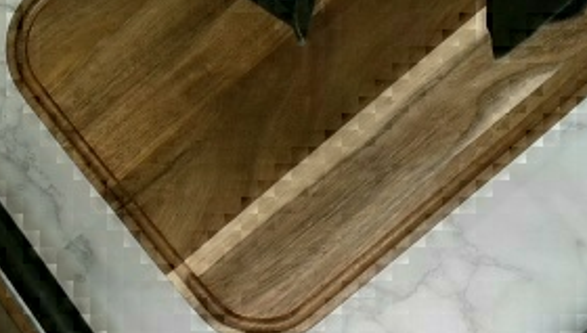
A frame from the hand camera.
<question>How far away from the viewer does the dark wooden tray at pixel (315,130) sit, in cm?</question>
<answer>The dark wooden tray at pixel (315,130) appears at a camera distance of 44.2 cm.</answer>
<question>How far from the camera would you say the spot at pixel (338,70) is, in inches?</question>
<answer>In camera coordinates, the spot at pixel (338,70) has a depth of 17.6 in.</answer>
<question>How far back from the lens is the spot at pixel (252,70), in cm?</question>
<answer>The camera is separated from the spot at pixel (252,70) by 45.0 cm.</answer>
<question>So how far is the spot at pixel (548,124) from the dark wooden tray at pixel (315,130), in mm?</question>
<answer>The segment joining the spot at pixel (548,124) and the dark wooden tray at pixel (315,130) has a length of 155 mm.</answer>
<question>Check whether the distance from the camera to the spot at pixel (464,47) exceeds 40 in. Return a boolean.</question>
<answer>False</answer>
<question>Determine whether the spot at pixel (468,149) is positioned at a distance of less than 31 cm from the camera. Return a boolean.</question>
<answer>False</answer>
